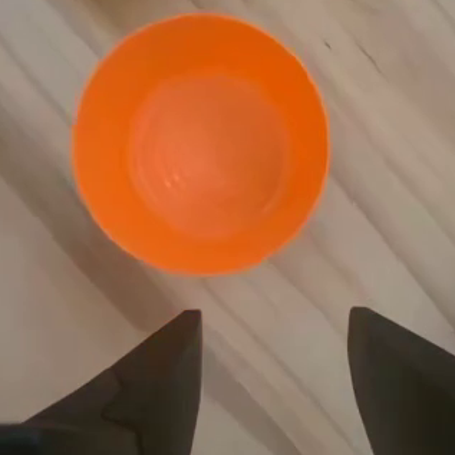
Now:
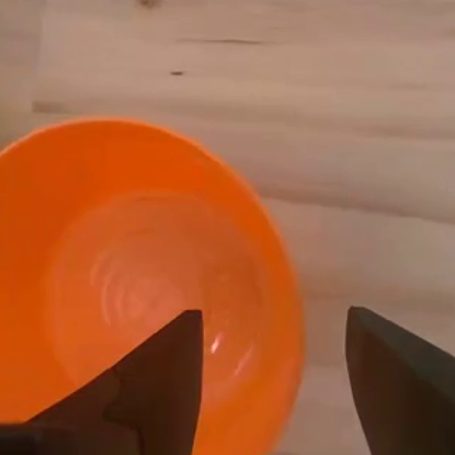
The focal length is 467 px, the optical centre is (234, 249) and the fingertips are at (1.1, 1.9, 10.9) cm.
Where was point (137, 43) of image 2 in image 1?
[320, 5]
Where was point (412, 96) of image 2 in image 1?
[422, 167]
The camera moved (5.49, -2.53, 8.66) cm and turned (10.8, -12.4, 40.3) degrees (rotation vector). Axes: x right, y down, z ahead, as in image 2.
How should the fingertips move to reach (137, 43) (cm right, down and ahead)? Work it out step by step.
Same point in image 1: (320, 5)
Lens distortion: small
Without the rotation = (320, 5) rotated by (-10.8, 12.4, -40.3) degrees = (266, 68)
Shift in x = 266 − 137 = 129 px
Pixels from centre = 266 − 234 = 32 px
Depth = (focal length × move right − pixels from centre × move ahead) / shift = (467 × 5.49 − 32 × 8.66) / 129 = (2563.83 − 277.12) / 129 = 2286.71 / 129 = 17.7 cm
Right of the camera = (x − centre x) × depth / focal length = (137 − 234) × 17.7 / 467 = -3.7 cm
Down from the camera = (y − centre y) × depth / focal length = (43 − 249) × 17.7 / 467 = -7.8 cm
From the fingertips = (right, down, depth) − fingertips = (-3.7, -7.8, 17.7) − (1.1, 1.9, 10.9) = (-4.8, -9.7, 6.8) cm
Between the fingers? no
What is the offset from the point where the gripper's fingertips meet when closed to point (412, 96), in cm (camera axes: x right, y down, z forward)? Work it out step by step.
Same point in image 1: (422, 167)
Lens distortion: small
Without the rotation = (422, 167) rotated by (-10.8, 12.4, -40.3) degrees = (455, 103)
Shift in x = 455 − 412 = 43 px
Pixels from centre = 455 − 234 = 221 px
Depth = (focal length × move right − pixels from centre × move ahead) / shift = (467 × 5.49 − 221 × 8.66) / 43 = (2563.83 − 1913.86) / 43 = 649.97 / 43 = 15.1 cm
Right of the camera = (x − centre x) × depth / focal length = (412 − 234) × 15.1 / 467 = 5.8 cm
Down from the camera = (y − centre y) × depth / focal length = (96 − 249) × 15.1 / 467 = -4.9 cm
From the fingertips = (right, down, depth) − fingertips = (5.8, -4.9, 15.1) − (1.1, 1.9, 10.9) = (4.7, -6.8, 4.2) cm
Between the fingers? no
